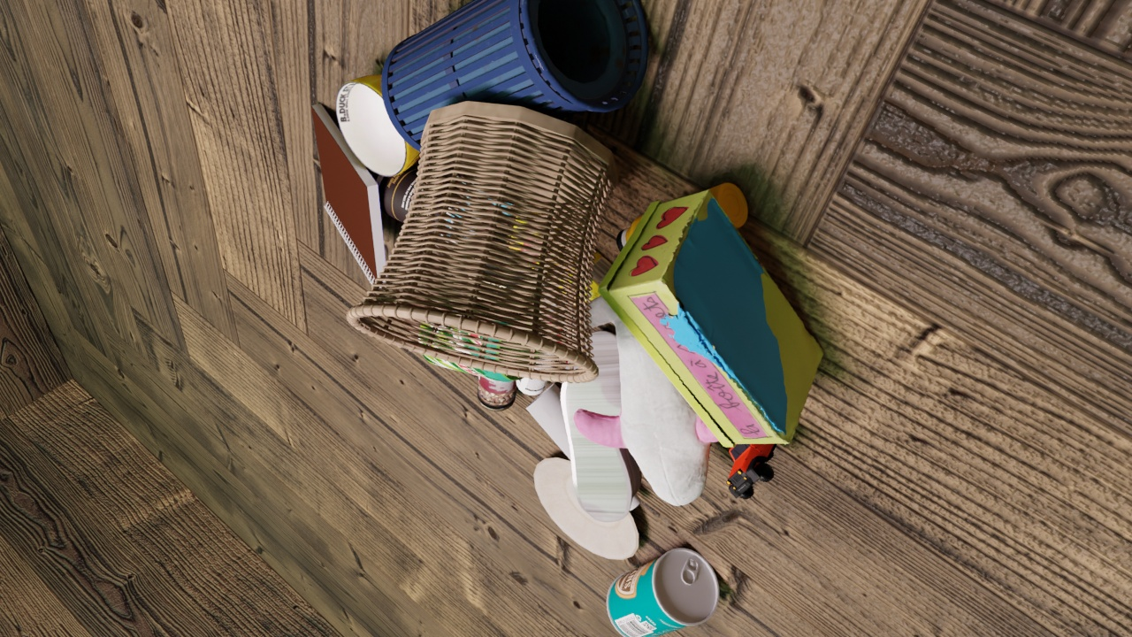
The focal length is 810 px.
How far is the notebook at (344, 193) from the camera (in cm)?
108.3
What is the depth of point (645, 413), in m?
0.820
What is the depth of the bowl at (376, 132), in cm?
95.9
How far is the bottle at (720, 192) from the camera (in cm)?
78.8
